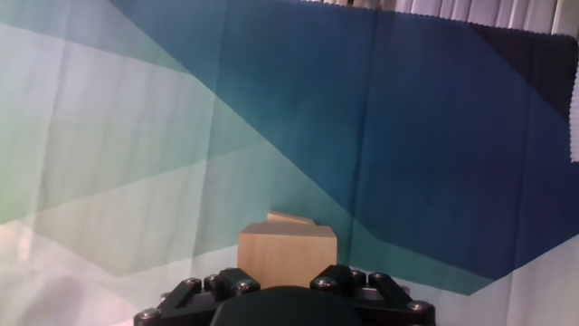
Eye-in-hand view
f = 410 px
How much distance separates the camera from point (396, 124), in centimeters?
Close to 56 cm.
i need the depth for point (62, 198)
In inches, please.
That's 22 in.
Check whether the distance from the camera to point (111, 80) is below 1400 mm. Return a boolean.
True
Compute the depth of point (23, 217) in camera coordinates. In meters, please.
I'd say 0.55 m.
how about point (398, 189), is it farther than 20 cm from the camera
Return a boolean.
True
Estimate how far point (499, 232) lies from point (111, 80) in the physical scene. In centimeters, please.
~56 cm
